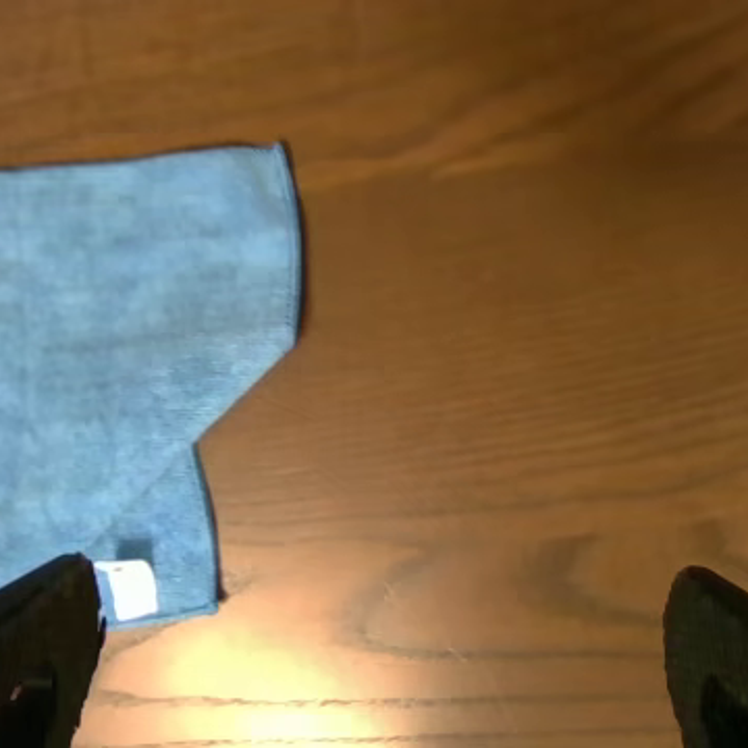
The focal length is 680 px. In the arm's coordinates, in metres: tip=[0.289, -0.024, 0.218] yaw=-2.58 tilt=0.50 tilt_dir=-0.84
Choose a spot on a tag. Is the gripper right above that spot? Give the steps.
Tag: pixel (131, 582)
Going straight down, the gripper lands at: (423, 474)
Offset right in the picture ≈ -0.145 m
Offset up in the picture ≈ -0.056 m
Picture right, in the arm's axes = (cos(yaw), sin(yaw)) = (cos(-2.58), sin(-2.58)) = (-0.846, -0.533)
Picture up, in the arm's axes = (-sin(yaw), cos(yaw)) = (0.533, -0.846)
Move = offset right · picture right + offset up · picture up = -0.145 · (-0.846, -0.533) + (-0.056) · (0.533, -0.846) = (0.093, 0.125) m
Goal = tip + move = (0.289, -0.024) + (0.093, 0.125) = (0.382, 0.101) m
Distance to move = √(0.093² + 0.125²) = 0.156 m
Lined up (within 0.02 m)? 0.156 ≥ 0.02, so no
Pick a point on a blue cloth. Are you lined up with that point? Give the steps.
Blue cloth: pixel (21, 321)
Going straight down, the gripper lands at: (423, 474)
Offset right in the picture ≈ -0.205 m
Offset up in the picture ≈ 0.074 m
Picture right, in the arm's axes = (cos(yaw), sin(yaw)) = (cos(-2.58), sin(-2.58)) = (-0.846, -0.533)
Picture up, in the arm's axes = (-sin(yaw), cos(yaw)) = (0.533, -0.846)
Move = offset right · picture right + offset up · picture up = -0.205 · (-0.846, -0.533) + 0.074 · (0.533, -0.846) = (0.213, 0.047) m
Goal = tip + move = (0.289, -0.024) + (0.213, 0.047) = (0.502, 0.023) m
Distance to move = √(0.213² + 0.047²) = 0.218 m
Lined up (within 0.02 m)? 0.218 ≥ 0.02, so no
